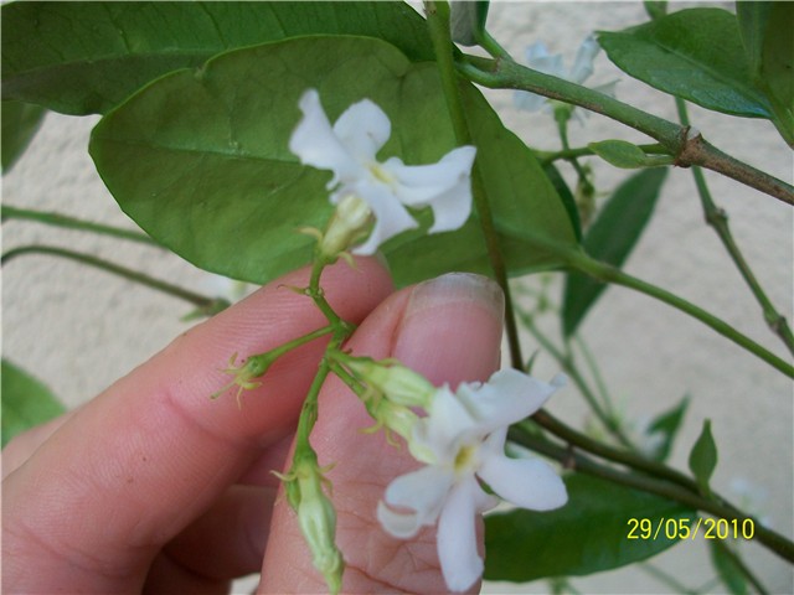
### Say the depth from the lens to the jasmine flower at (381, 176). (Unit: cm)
13.0 centimetres

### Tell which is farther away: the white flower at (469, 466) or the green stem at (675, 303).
the green stem

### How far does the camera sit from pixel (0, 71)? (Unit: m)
0.141 metres

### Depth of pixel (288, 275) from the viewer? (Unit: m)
0.160 metres

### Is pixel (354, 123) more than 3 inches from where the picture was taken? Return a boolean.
true

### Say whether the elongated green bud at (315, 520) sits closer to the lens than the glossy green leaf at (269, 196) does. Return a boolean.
true

